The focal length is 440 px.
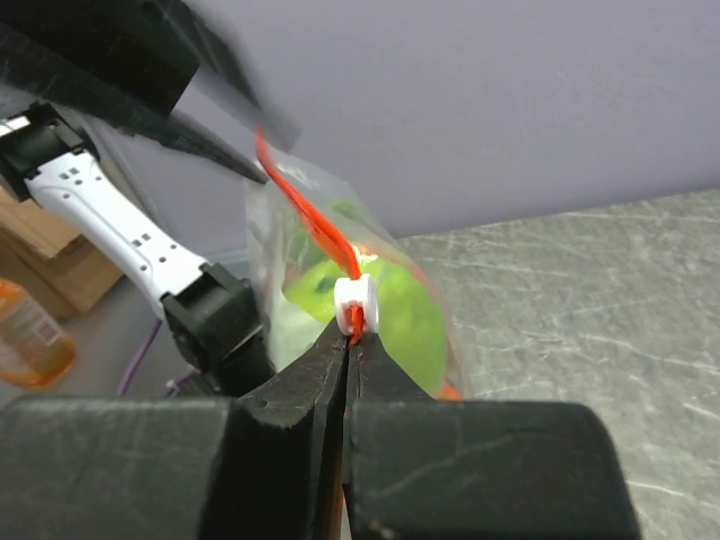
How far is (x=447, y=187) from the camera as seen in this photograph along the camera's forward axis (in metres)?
0.641

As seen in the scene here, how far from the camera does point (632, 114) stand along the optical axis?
55.2cm

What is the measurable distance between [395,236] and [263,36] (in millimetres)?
333

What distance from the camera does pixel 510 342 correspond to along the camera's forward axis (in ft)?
1.503

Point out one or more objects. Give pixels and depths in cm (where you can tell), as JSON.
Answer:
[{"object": "small white slider", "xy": [358, 299], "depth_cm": 12.4}, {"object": "zip-top bag", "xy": [338, 191]}, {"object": "zip strip", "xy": [302, 216]}]

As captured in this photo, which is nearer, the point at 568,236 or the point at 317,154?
the point at 568,236

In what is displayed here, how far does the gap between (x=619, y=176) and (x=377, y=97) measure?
347 millimetres

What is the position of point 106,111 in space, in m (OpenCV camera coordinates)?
(-0.120, -0.071, 0.200)

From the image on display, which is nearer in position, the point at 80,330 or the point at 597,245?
the point at 597,245

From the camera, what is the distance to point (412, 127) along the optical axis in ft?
1.950

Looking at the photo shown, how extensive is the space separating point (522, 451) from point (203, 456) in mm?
23

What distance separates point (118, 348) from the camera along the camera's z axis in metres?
0.641

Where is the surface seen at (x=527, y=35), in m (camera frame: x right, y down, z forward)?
(0.185, -0.271, 0.512)

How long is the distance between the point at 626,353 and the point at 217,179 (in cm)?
59.5

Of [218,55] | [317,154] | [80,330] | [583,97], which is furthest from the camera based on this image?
[80,330]

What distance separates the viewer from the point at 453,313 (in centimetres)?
51.4

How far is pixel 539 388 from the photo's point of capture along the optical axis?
1.336 feet

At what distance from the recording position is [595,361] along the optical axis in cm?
41.3
